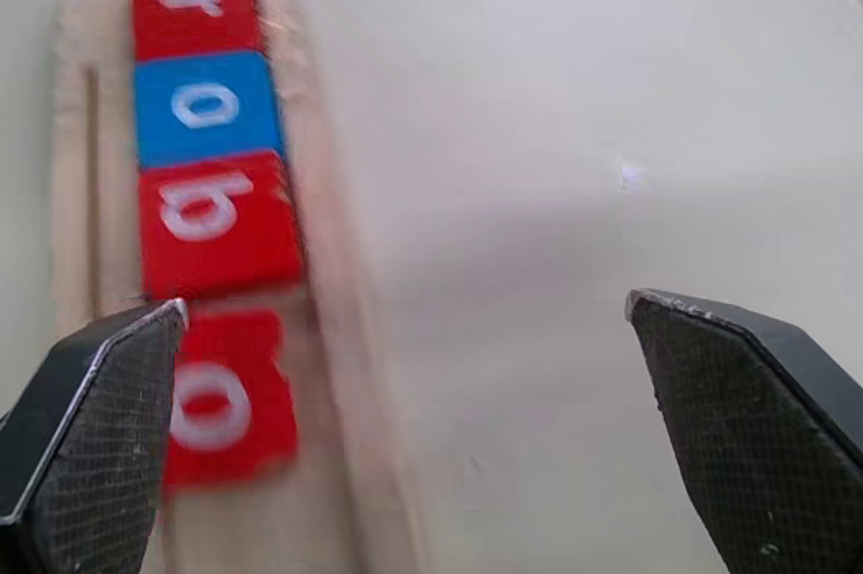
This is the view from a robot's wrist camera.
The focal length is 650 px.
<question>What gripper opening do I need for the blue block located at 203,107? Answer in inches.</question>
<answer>1 inch</answer>
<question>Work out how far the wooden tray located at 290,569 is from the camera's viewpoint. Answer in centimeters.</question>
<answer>11 centimeters</answer>
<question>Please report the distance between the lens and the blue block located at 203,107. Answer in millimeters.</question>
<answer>142 millimeters</answer>
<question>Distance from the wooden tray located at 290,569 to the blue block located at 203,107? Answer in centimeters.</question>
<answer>9 centimeters</answer>
